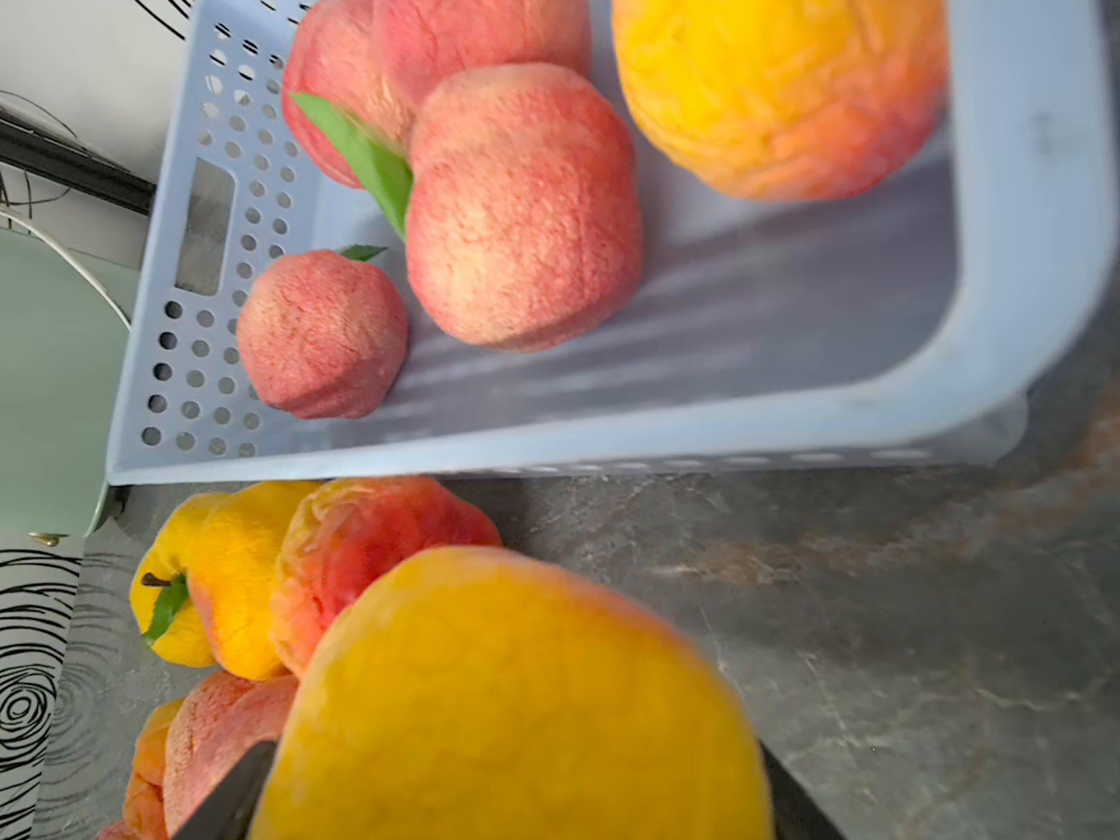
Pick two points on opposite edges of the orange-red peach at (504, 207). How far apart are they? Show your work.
Actual span ≈ 5.8 cm
Opposite edges: (409, 207), (638, 207)
Span in pixels = 638 - 409 = 229 px
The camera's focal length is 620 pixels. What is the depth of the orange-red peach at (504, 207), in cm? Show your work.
Depth = focal length * actual span / span in pixels = 620 * 5.8 / 229 = 15.7 cm
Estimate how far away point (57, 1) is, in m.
0.515
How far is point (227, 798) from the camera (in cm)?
7.8
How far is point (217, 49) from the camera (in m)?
0.337
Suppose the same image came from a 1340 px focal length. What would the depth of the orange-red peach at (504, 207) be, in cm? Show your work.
Depth = focal length * actual span / span in pixels = 1340 * 5.8 / 229 = 33.9 cm
